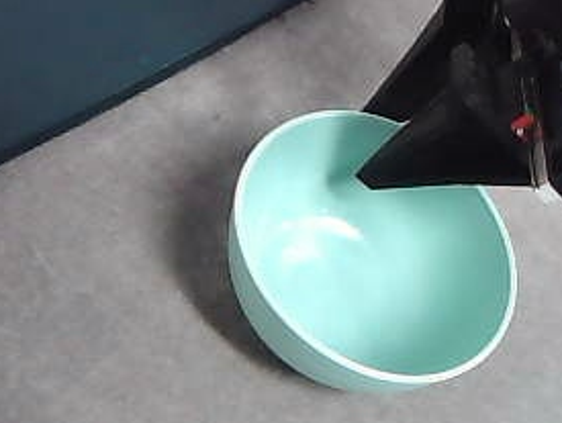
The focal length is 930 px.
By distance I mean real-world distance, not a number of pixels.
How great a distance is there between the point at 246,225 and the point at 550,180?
0.117 metres

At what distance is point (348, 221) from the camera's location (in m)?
0.409

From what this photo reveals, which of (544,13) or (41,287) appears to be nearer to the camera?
(544,13)

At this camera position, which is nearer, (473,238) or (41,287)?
(41,287)

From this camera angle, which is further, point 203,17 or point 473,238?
point 203,17

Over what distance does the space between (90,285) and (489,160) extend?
16.0 centimetres

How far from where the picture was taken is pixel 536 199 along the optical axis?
48.2 cm

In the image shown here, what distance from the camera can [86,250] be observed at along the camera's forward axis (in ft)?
1.220

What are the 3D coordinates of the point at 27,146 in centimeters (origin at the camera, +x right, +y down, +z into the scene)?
(-10.0, -2.5, 38.4)

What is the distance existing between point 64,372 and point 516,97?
193 mm

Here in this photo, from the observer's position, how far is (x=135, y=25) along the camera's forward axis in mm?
437

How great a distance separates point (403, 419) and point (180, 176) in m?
0.141

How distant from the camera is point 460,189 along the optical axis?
1.262 ft

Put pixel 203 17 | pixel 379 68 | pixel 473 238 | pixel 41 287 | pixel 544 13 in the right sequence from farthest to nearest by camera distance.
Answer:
pixel 379 68 > pixel 203 17 > pixel 473 238 > pixel 41 287 > pixel 544 13

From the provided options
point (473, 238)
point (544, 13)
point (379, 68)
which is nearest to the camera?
point (544, 13)

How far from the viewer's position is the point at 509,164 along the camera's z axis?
0.347 meters

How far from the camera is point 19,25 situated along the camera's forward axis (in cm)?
41.3

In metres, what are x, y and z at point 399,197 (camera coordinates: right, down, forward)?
(0.051, -0.006, 0.402)

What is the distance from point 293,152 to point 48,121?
10.0 centimetres

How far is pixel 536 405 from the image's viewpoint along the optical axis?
411 mm

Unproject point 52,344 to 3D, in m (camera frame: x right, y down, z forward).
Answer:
(-0.083, 0.049, 0.346)

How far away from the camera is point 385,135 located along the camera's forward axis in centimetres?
39.0

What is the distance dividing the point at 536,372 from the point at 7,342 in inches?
9.17
